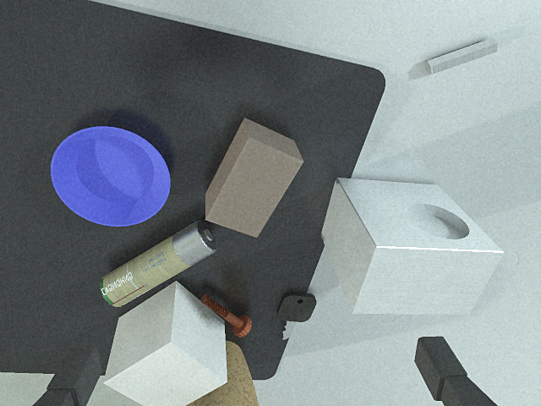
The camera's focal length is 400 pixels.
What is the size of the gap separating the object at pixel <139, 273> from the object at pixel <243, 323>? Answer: about 3.1 cm
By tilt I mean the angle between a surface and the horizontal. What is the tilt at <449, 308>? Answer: about 0°
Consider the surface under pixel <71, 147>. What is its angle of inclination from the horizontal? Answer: about 51°
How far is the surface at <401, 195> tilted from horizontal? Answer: about 90°
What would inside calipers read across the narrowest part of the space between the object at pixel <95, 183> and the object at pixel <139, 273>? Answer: about 1.9 cm
